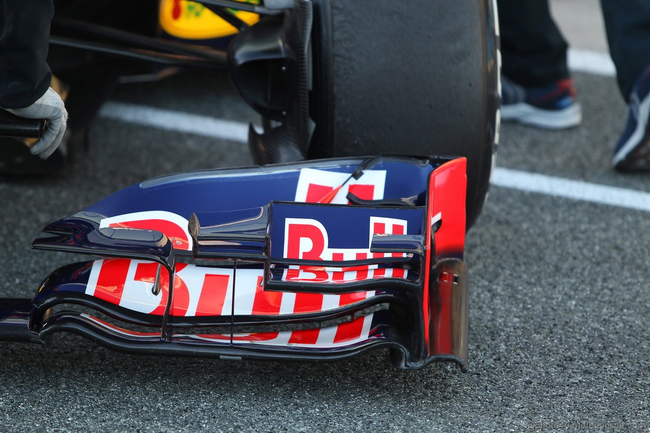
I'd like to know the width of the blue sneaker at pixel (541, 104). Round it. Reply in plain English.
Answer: The width across the blue sneaker at pixel (541, 104) works out to 0.1m.
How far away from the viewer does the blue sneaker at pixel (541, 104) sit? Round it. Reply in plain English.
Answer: Measured from the camera, the blue sneaker at pixel (541, 104) is 2.5m away.
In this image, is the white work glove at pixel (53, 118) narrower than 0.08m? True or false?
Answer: False.
